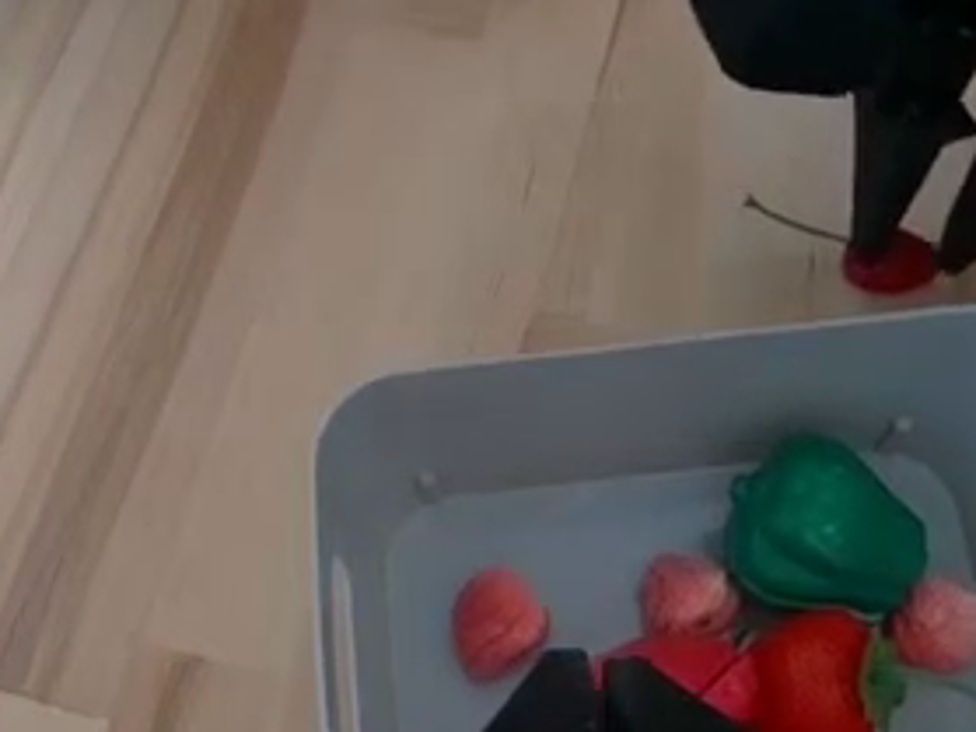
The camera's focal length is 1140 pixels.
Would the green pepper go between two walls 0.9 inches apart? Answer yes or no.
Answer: no
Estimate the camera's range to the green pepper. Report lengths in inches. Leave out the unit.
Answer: 12.1
